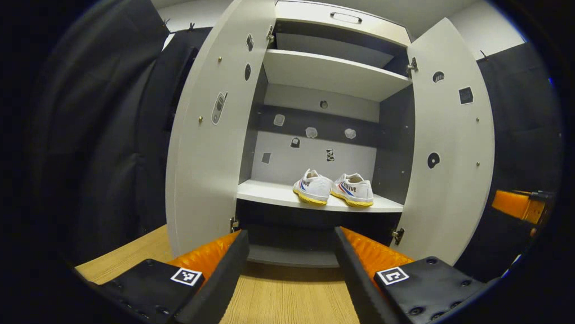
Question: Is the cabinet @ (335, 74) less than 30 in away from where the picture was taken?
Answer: Yep

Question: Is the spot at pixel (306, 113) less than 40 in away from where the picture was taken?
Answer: Yep

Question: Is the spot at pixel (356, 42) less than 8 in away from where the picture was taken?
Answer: Nope

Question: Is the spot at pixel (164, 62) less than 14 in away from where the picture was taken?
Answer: Nope

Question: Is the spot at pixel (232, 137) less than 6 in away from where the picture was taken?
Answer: Nope

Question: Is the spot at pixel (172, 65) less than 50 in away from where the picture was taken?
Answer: Yep

